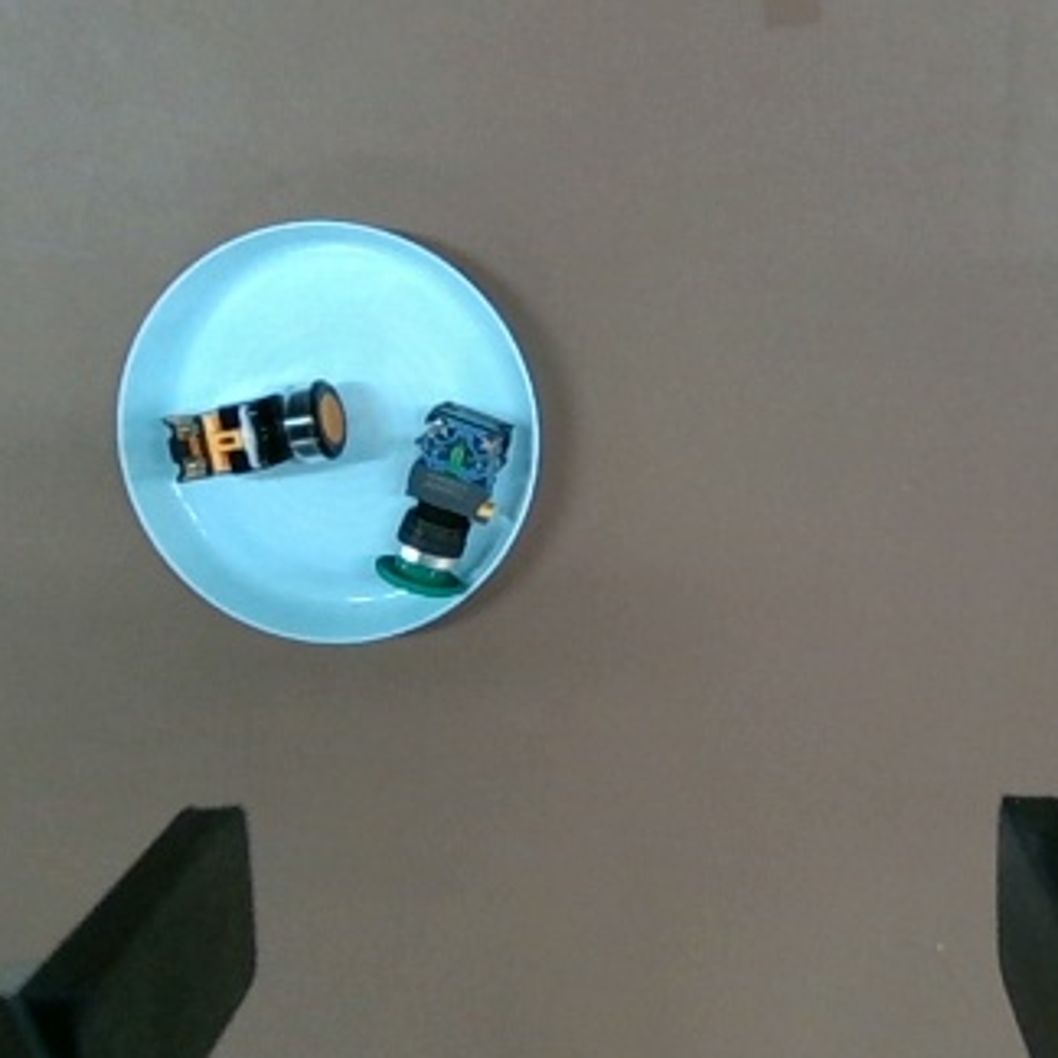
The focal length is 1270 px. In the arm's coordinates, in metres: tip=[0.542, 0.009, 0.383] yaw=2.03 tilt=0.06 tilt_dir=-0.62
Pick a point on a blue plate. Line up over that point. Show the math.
Blue plate: pixel (285, 308)
Going straight down, the gripper lands at: (734, 385)
Offset right in the picture ≈ -0.198 m
Offset up in the picture ≈ 0.038 m
Picture right, in the arm's axes = (cos(yaw), sin(yaw)) = (cos(2.03), sin(2.03)) = (-0.443, 0.896)
Picture up, in the arm's axes = (-sin(yaw), cos(yaw)) = (-0.896, -0.443)
Move = offset right × picture right + offset up × picture up = -0.198 × (-0.443, 0.896) + 0.038 × (-0.896, -0.443) = (0.054, -0.194) m
Target = tip + move = (0.542, 0.009) + (0.054, -0.194) = (0.596, -0.185) m
Distance to move = √(0.054² + (-0.194)²) = 0.201 m
Lined up before moving (within 0.02 m)? 0.201 ≥ 0.02, so no
